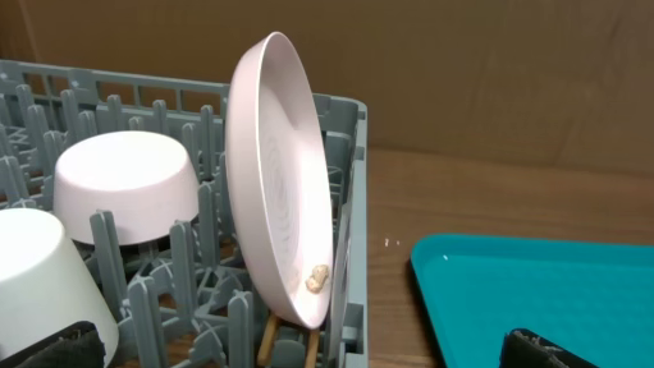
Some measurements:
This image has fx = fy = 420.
The point at 311,349 sits 256 mm from the camera.
From where the picture was taken, the point at 635,90 is about 570 mm away.
In this photo, of the point at 374,42 and the point at 652,256, the one closer to the camera is the point at 652,256.
In camera coordinates, the point at 113,129 has a depth of 472 mm.
Of the point at 314,362 and the point at 62,113, the more distant from the viewpoint is the point at 62,113.
